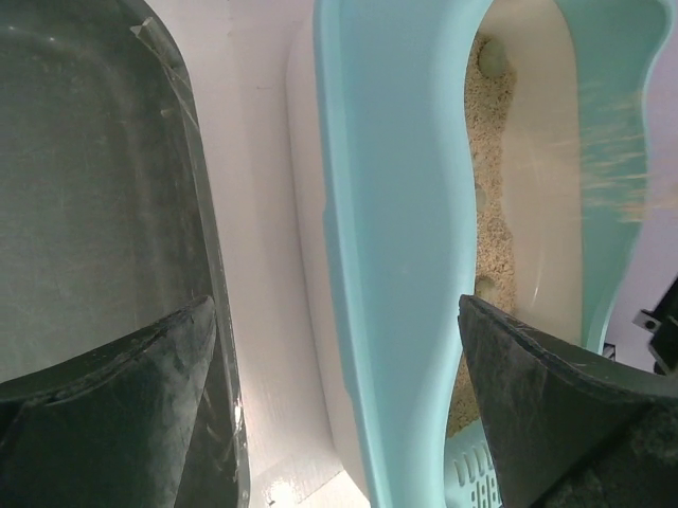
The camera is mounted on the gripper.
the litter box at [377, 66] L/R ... Right
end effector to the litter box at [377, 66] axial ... 13.5 centimetres
